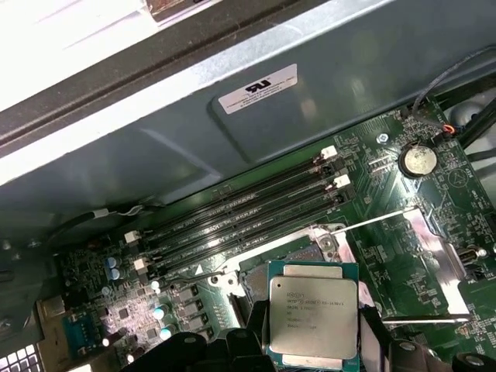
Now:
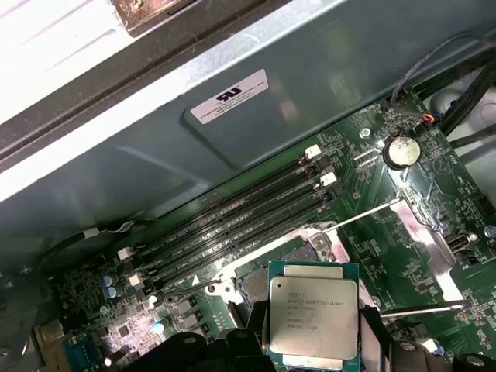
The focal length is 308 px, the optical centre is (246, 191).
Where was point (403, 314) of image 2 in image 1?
[404, 322]
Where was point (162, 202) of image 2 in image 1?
[173, 189]
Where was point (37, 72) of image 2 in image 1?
[57, 48]
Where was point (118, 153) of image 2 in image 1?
[142, 135]
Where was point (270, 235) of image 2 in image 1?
[277, 231]
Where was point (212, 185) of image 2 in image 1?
[224, 177]
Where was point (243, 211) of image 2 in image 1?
[253, 205]
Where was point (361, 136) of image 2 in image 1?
[378, 141]
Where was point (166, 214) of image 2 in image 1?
[175, 201]
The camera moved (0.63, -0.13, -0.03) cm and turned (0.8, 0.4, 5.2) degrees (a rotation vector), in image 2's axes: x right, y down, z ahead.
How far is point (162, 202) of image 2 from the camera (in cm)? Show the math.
Match in image 1: (173, 189)
Lens distortion: small
Without the rotation = (173, 189) rotated by (-0.8, -0.4, -5.2) degrees = (171, 200)
Disparity in x = 171 - 162 = 9 px, too small to triangulate
Depth by eye ≈ 20.6 cm
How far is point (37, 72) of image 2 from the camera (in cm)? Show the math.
Match in image 1: (57, 48)
Lens distortion: small
Without the rotation = (57, 48) rotated by (-0.8, -0.4, -5.2) degrees = (43, 70)
Disparity in x = 43 - 37 = 6 px, too small to triangulate
Depth by eye ≈ 29.0 cm
